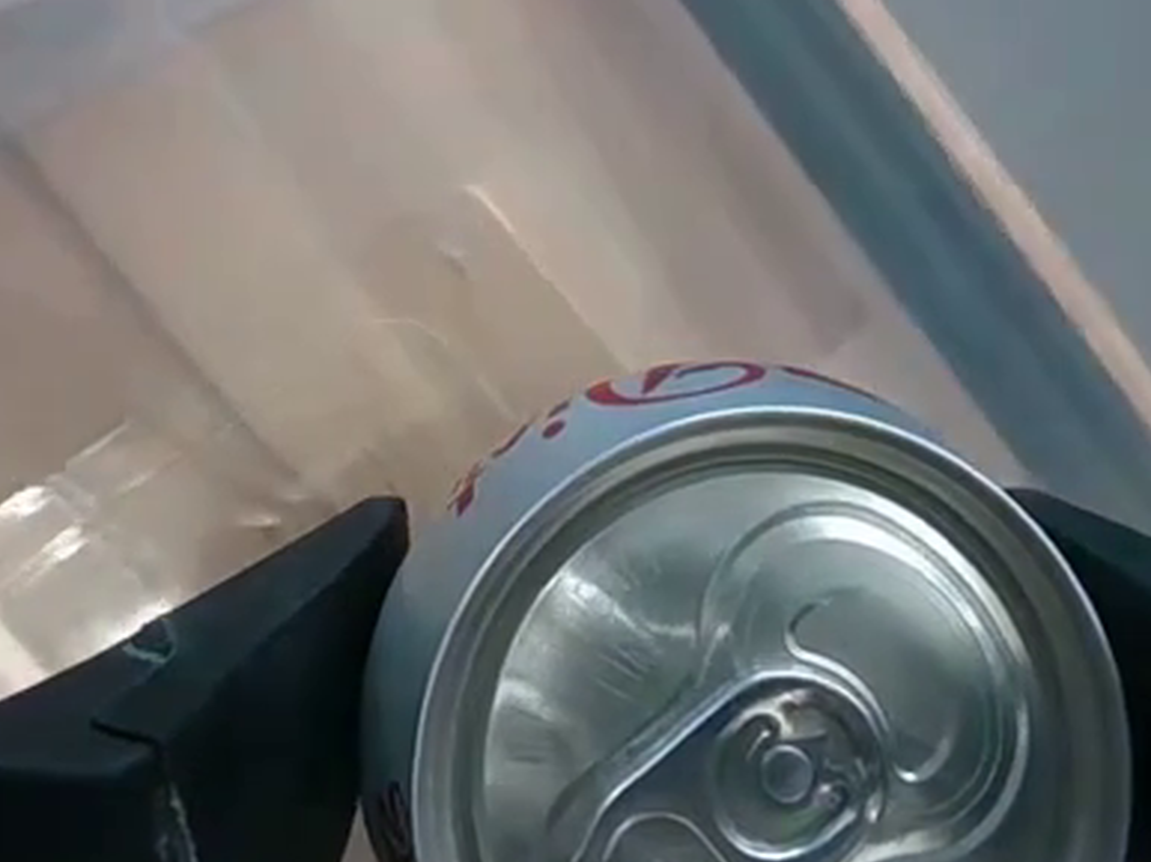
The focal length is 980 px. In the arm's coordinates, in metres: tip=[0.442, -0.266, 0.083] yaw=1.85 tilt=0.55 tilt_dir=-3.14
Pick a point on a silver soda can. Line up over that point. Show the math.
Silver soda can: pixel (761, 657)
Going straight down, the gripper lands at: (724, 551)
Offset right in the picture ~ -0.004 m
Offset up in the picture ~ -0.009 m
Picture right, in the arm's axes = (cos(yaw), sin(yaw)) = (cos(1.85), sin(1.85)) = (-0.276, 0.961)
Picture up, in the arm's axes = (-sin(yaw), cos(yaw)) = (-0.961, -0.276)
Move = offset right * picture right + offset up * picture up = -0.004 * (-0.276, 0.961) + (-0.009) * (-0.961, -0.276) = (0.010, -0.001) m
Goal = tip + move = (0.442, -0.266) + (0.010, -0.001) = (0.452, -0.267) m
Distance to move = sqrt(0.010**2 + (-0.001)**2) = 0.010 m
Lined up before the move (within 0.02 m)? 0.010 < 0.02, so yes
